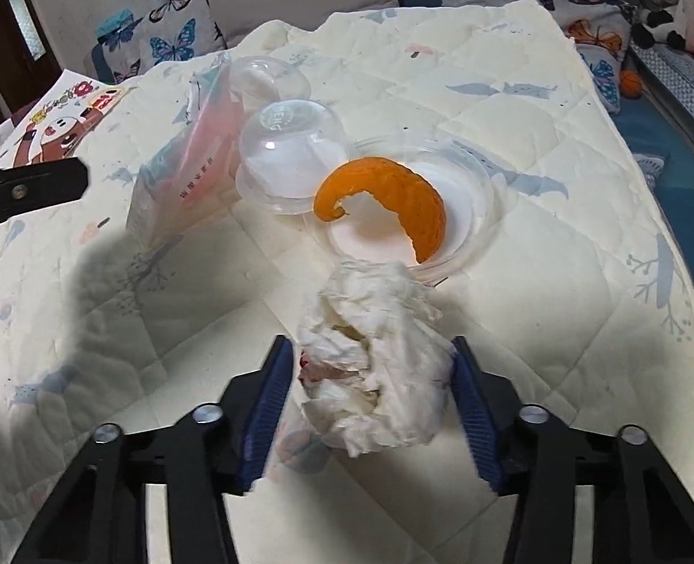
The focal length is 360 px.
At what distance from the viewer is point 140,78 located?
44.8 centimetres

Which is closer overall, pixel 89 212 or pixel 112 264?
pixel 112 264

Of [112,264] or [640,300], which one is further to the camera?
[112,264]

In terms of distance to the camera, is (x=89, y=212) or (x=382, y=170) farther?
(x=89, y=212)

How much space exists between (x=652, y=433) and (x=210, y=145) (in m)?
0.265

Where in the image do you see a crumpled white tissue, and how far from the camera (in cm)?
(376, 355), 10.2 cm

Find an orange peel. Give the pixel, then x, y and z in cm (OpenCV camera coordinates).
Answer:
[396,198], at (1.9, -3.3, 13.8)

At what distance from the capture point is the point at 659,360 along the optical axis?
0.110 meters

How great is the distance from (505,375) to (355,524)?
0.081 metres

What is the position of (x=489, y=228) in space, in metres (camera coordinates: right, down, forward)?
(0.071, -0.026, 0.168)

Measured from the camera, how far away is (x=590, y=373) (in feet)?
0.389

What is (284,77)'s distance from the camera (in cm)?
22.4

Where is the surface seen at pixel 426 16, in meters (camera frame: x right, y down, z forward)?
(0.091, -0.316, 0.335)

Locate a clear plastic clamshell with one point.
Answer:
[293,144]

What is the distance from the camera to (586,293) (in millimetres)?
137

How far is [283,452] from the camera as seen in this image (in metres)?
0.129

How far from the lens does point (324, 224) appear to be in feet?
0.624

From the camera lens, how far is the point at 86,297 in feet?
0.649

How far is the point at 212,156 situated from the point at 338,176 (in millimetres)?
94

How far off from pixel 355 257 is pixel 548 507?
0.461ft
